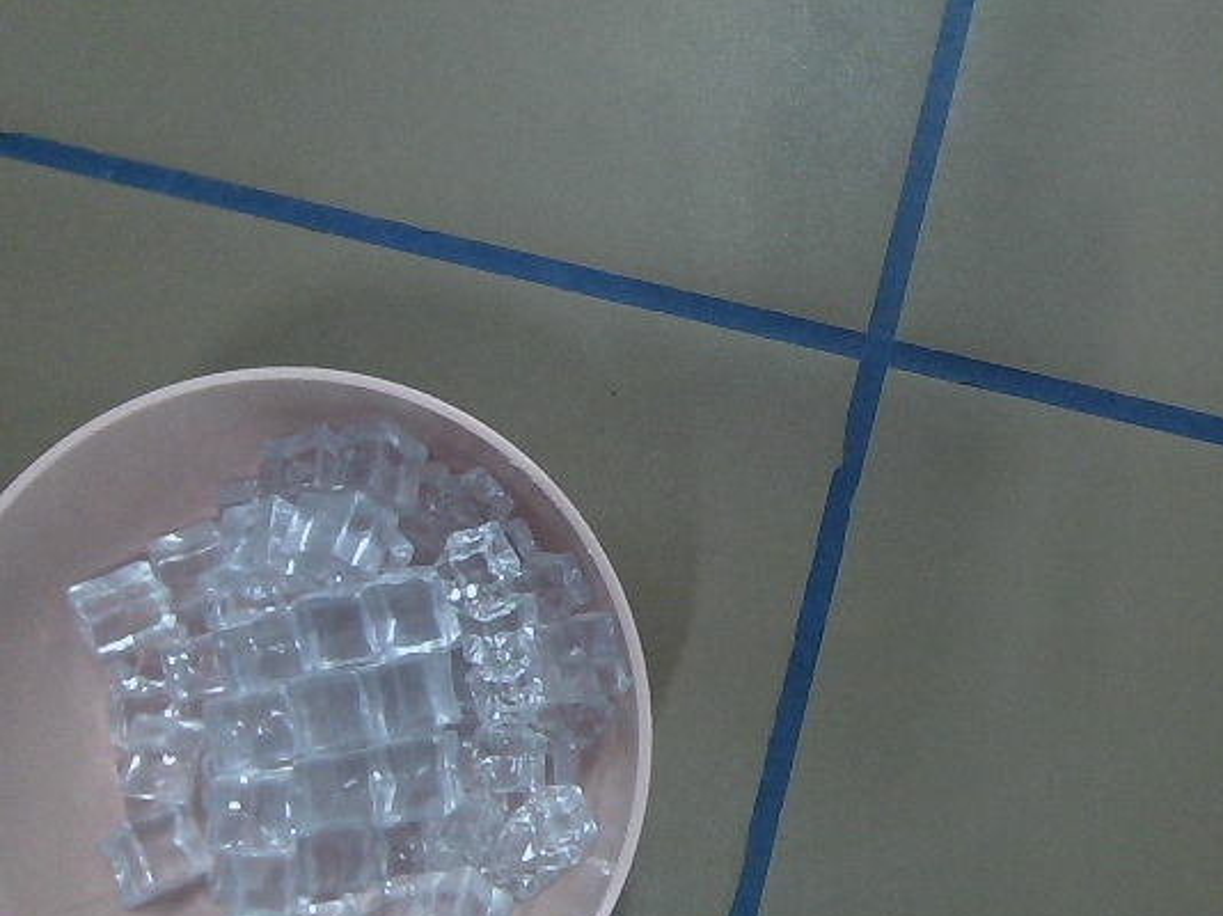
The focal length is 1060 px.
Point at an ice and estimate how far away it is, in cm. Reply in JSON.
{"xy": [154, 850], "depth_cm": 33.2}
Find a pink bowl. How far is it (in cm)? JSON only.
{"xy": [140, 472], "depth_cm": 31.4}
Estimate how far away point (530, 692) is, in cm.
32.8
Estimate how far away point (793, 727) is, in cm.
38.1
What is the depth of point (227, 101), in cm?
39.3
